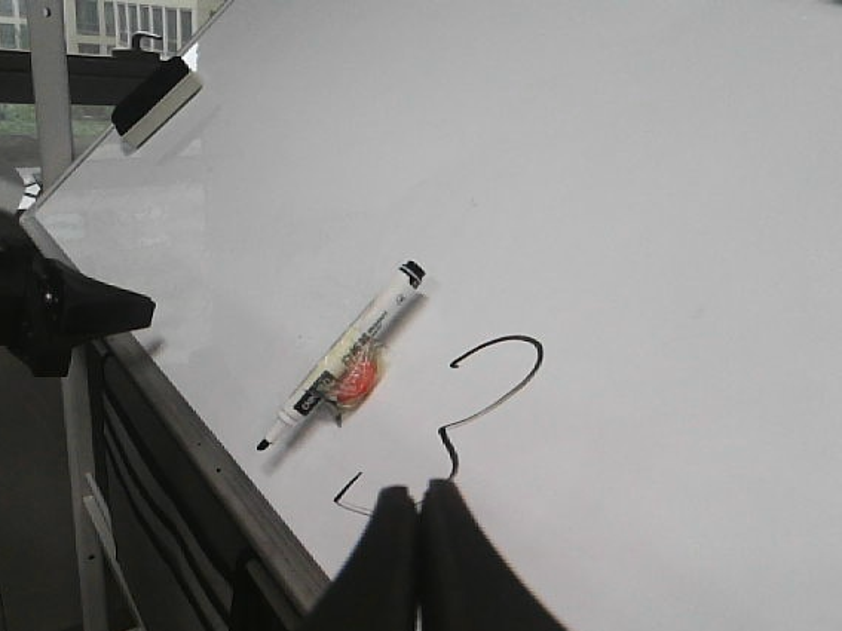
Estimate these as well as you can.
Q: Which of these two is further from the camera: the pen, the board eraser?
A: board eraser
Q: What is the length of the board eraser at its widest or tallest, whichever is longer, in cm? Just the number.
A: 10.6
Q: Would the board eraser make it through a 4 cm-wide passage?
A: no
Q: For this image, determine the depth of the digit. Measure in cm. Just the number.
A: 36.1
